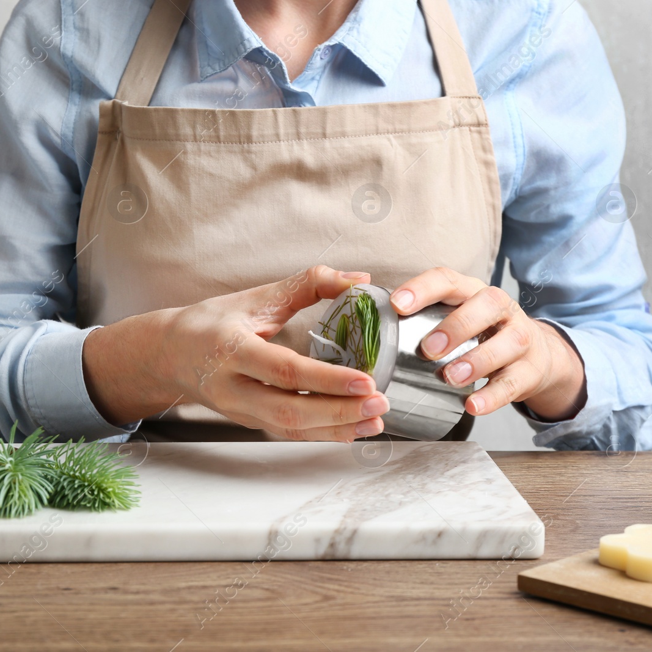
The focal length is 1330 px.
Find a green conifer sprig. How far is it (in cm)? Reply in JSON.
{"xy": [40, 476], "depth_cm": 74.7}
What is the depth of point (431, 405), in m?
0.797
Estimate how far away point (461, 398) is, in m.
0.801
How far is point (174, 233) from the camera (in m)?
0.933
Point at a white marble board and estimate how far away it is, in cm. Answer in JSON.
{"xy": [277, 509], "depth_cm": 74.8}
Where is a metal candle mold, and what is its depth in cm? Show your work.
Location: (401, 366)
Opposite edges: (340, 295), (453, 424)
Apparent size = sqrt((453 - 340)**2 + (424 - 295)**2) = 171 px
Actual size ~ 10.1 cm
Distance = focal length * actual size / apparent size = 1330 * 10.1 / 171 = 78.6 cm
